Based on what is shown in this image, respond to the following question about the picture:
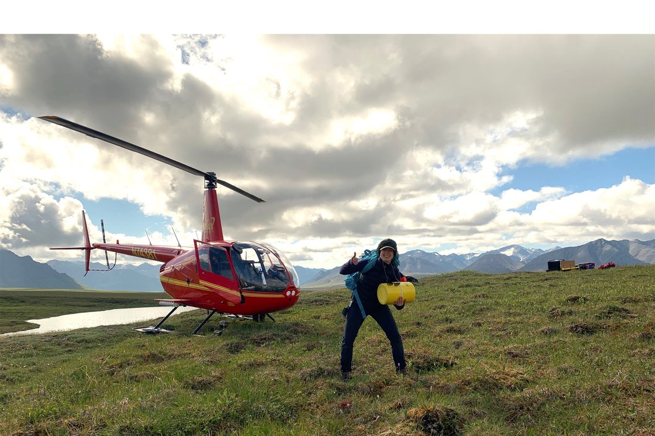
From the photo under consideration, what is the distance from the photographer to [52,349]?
1239 cm

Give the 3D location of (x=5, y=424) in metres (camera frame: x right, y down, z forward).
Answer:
(-4.47, 2.86, 4.85)

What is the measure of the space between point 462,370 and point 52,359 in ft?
40.1

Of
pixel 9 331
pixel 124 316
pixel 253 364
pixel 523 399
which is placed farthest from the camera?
pixel 124 316

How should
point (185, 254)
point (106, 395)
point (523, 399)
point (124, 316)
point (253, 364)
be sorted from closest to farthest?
point (523, 399) < point (106, 395) < point (253, 364) < point (185, 254) < point (124, 316)

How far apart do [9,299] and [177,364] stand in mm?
99351

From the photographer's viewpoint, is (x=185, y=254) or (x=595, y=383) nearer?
(x=595, y=383)

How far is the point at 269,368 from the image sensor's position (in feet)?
24.0

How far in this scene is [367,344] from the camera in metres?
9.23

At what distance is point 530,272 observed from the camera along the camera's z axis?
89.6 feet

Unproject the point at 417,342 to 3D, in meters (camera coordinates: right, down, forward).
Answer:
(2.38, 3.29, 9.22)

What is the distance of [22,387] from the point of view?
757 centimetres

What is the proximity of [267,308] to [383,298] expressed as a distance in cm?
709

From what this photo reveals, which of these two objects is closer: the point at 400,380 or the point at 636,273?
the point at 400,380

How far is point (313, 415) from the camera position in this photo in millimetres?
5137

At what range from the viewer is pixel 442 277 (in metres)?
28.9

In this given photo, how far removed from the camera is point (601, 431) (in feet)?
13.8

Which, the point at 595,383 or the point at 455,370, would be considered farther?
the point at 455,370

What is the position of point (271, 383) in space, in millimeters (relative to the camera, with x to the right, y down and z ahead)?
(-1002, 2974, 6293)

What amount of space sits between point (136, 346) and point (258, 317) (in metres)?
4.52

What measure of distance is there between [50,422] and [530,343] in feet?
29.5

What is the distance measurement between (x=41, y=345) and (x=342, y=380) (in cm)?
1265

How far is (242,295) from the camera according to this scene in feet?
40.8
